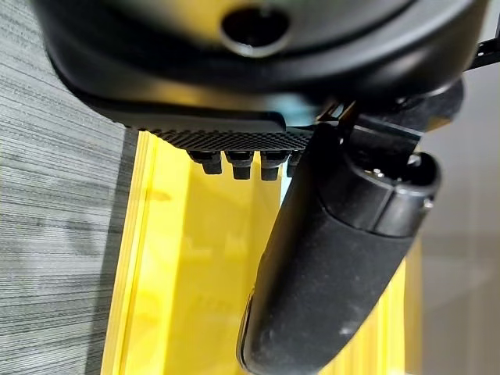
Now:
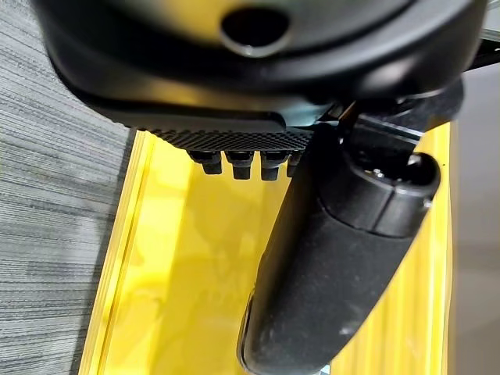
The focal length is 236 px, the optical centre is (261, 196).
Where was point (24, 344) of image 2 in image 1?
[41, 353]
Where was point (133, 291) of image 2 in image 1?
[143, 295]
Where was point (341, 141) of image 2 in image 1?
on the gripper
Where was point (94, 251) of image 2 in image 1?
[98, 262]
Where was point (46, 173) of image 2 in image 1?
[49, 192]
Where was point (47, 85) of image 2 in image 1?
[43, 108]
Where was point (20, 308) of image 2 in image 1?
[35, 319]
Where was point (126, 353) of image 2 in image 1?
[141, 350]
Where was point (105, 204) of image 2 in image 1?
[105, 217]
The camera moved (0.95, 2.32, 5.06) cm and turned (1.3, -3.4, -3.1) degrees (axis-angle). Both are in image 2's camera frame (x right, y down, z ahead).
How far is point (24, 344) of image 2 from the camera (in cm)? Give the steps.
In image 1: (41, 353)
Lens distortion: too large to triangulate
Depth by eye ≈ 38.5 cm
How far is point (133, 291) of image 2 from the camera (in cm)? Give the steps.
In image 1: (143, 295)
Lens distortion: small
Corrected for the turn = (143, 295) rotated by (-1.3, 3.4, 3.1) degrees = (154, 292)
Disparity in x = 154 - 133 = 21 px
Pixels from centre = 154 - 261 = -107 px
Depth = (focal length · move right - pixels from centre · move ahead) / disparity = (236 · 0.95 - (-107) · 5.06) / 21 = (224.2 - (-541.42)) / 21 = 765.62 / 21 = 36.5 cm
